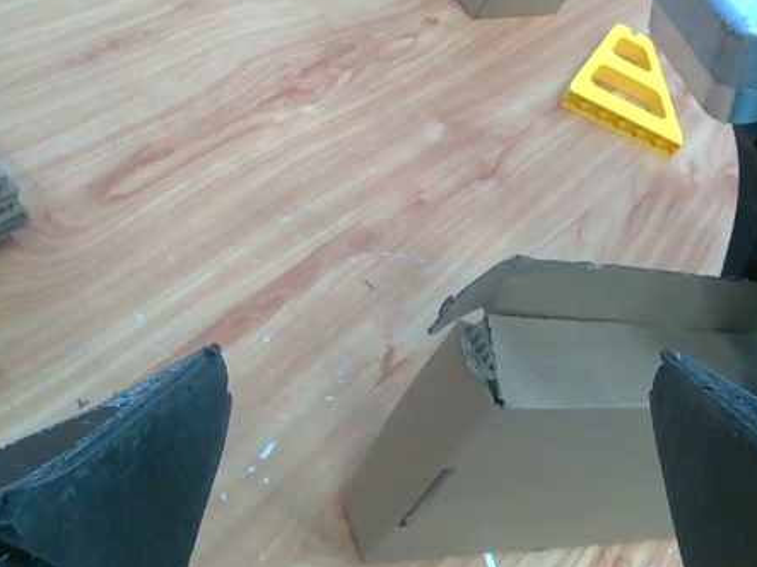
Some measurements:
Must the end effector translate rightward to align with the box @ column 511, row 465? yes
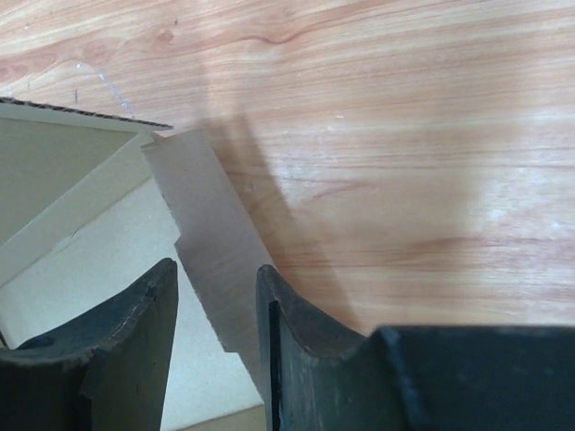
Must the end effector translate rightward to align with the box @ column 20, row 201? no
